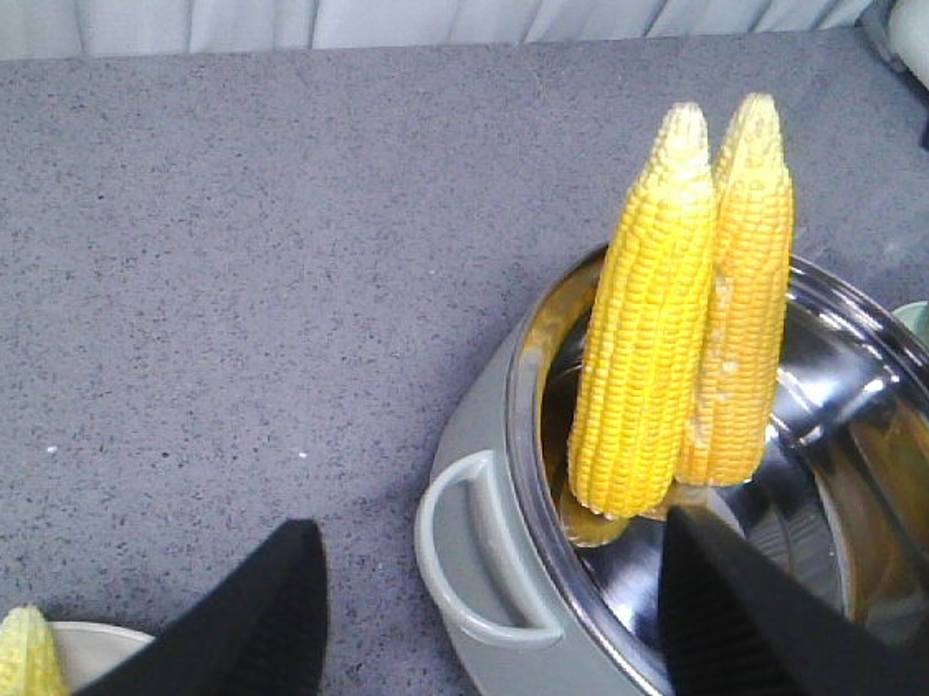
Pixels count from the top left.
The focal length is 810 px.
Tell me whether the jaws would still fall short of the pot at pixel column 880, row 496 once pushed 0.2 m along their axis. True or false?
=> True.
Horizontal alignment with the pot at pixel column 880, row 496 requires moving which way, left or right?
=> I'm going with right.
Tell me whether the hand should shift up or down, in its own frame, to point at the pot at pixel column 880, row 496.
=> It's down.
